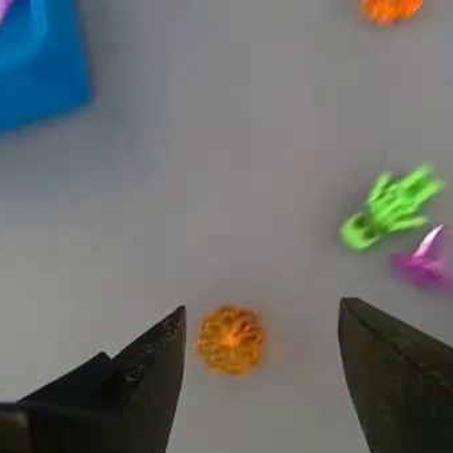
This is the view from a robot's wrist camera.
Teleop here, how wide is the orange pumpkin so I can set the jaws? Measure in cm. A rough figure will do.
2
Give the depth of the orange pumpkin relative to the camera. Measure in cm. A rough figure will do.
14
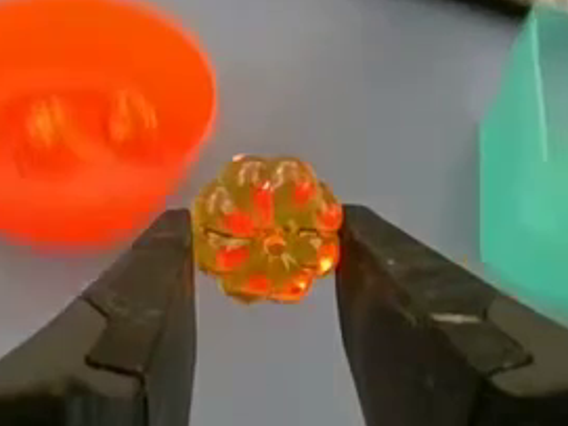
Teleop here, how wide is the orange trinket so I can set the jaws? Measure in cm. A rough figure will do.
2
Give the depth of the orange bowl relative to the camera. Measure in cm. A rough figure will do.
30
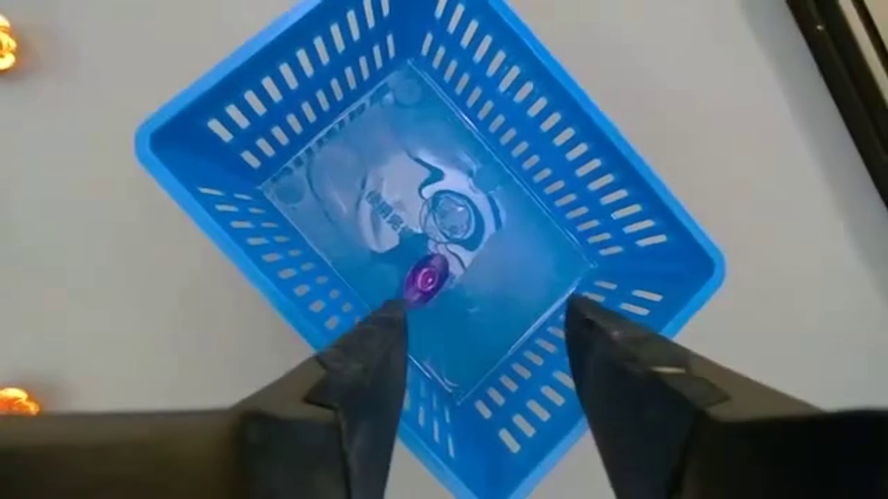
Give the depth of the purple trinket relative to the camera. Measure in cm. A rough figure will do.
19
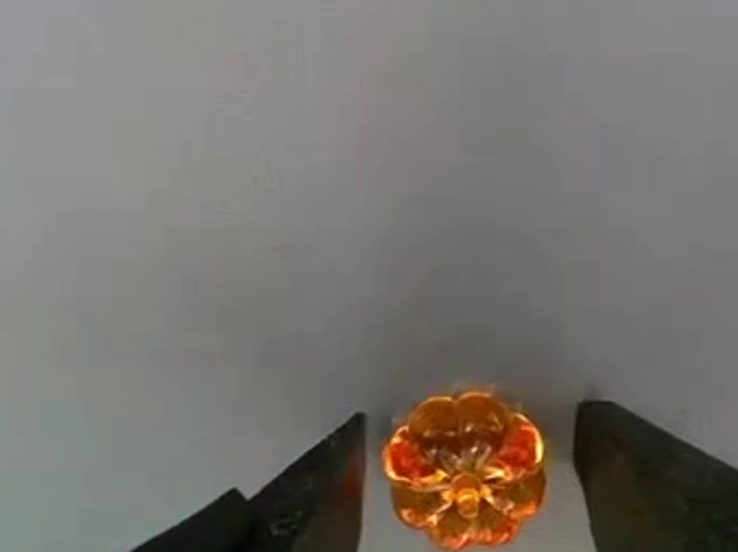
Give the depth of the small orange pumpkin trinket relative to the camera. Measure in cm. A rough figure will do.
9
